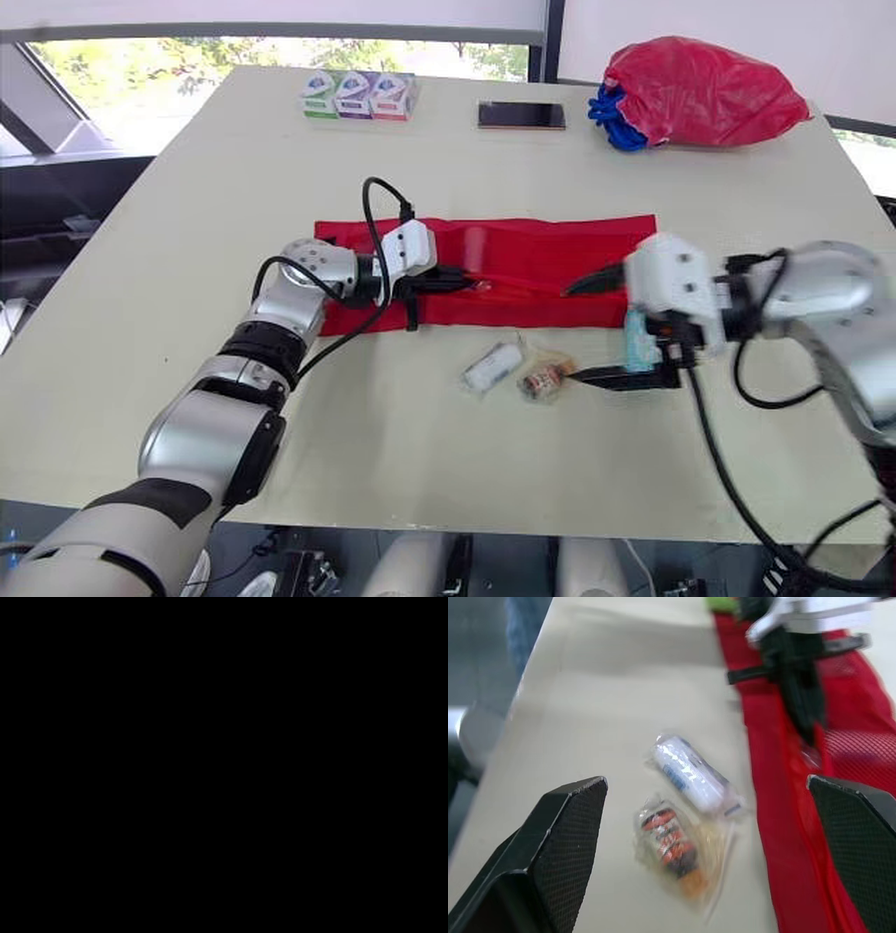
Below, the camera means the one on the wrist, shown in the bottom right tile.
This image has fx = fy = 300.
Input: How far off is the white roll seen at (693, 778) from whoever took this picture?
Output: 23.5 cm
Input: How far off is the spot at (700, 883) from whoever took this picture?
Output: 20.4 cm
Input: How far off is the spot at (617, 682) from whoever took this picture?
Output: 29.5 cm
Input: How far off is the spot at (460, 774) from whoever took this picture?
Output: 35.7 cm
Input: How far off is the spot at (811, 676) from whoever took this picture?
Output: 25.8 cm
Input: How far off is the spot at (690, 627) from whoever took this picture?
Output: 35.4 cm
